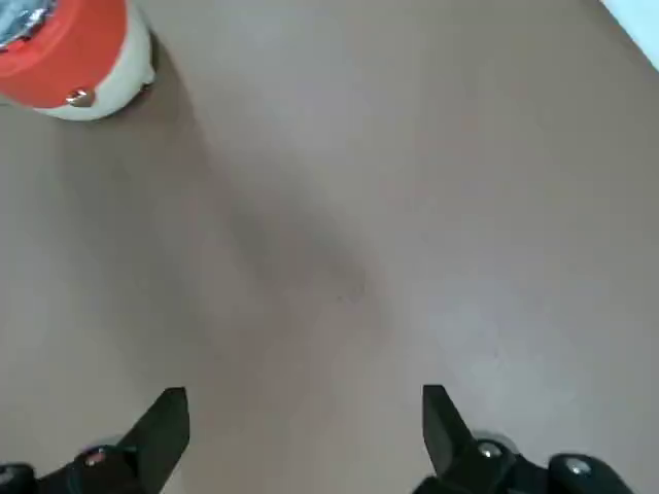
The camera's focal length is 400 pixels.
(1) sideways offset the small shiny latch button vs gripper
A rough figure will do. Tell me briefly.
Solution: About 0.26 meters left.
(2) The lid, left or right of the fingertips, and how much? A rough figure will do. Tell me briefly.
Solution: Estimate: 0.26 meters left.
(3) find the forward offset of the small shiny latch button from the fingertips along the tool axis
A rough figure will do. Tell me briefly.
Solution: That'd be 0.28 meters.
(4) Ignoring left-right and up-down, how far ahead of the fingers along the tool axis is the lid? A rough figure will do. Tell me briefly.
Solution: Estimated 0.22 meters.
